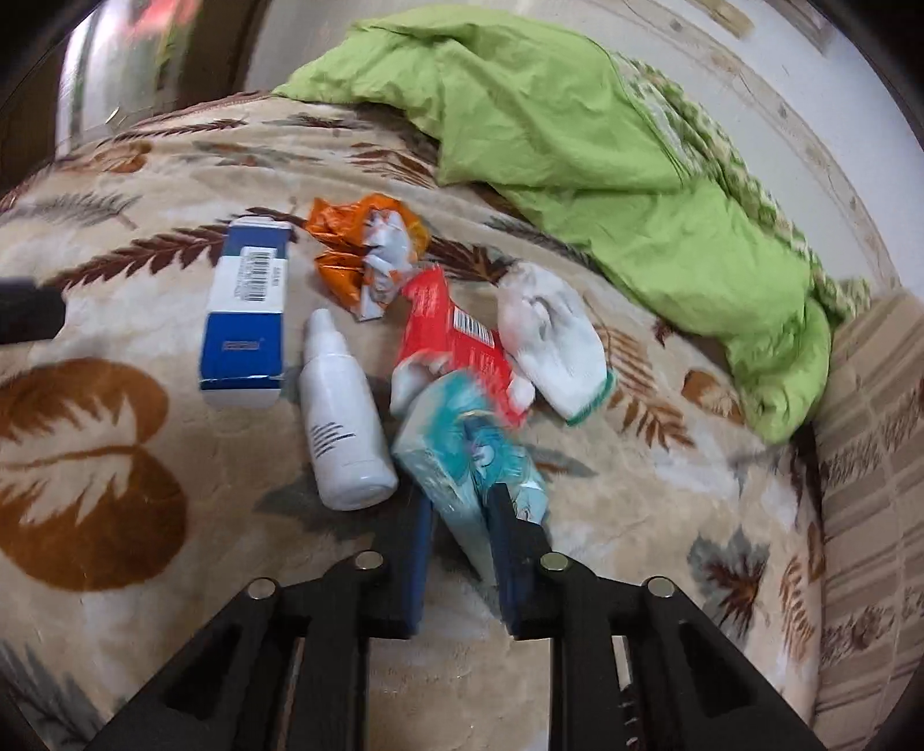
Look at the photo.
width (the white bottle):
3.0 cm
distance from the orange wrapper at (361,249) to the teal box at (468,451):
12.8 cm
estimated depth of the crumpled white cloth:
19.9 cm
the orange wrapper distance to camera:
17.5 cm
